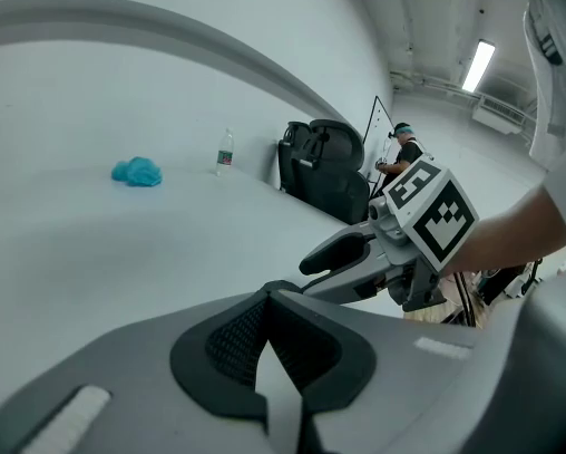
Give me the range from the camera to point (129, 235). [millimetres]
237 millimetres

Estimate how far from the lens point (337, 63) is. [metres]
1.141 metres

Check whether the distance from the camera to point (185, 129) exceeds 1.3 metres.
no

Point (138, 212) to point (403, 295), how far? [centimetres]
49.7 centimetres

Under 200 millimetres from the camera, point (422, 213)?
yes

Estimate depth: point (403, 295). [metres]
0.169 metres

